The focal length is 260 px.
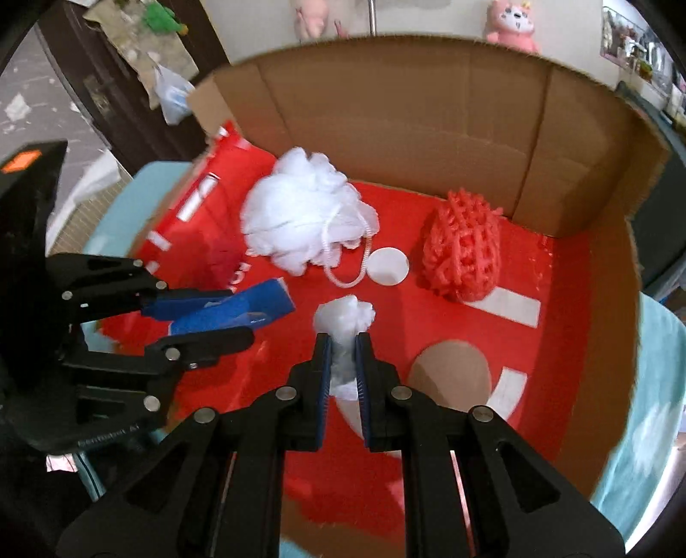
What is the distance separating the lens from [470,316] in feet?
0.535

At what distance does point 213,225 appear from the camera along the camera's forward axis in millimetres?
235

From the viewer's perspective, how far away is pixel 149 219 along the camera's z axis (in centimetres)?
19.9

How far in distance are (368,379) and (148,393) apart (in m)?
0.091

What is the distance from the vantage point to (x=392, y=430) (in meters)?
0.066

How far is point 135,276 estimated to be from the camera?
0.124 m

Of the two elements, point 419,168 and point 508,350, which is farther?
point 419,168

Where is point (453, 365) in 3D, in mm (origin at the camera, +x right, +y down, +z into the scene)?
(67, 54, 140)

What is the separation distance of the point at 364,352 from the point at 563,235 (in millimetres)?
192

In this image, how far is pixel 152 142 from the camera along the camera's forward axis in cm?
92.3

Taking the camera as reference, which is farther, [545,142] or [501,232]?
[501,232]

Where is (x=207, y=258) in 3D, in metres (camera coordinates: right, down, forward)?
(-0.113, -0.013, 0.206)

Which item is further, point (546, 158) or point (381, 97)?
point (381, 97)

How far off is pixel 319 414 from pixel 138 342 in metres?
0.225

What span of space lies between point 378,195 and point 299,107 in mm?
105

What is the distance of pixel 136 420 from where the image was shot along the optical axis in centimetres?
6.7

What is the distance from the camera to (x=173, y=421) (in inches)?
5.52

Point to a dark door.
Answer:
(129, 77)
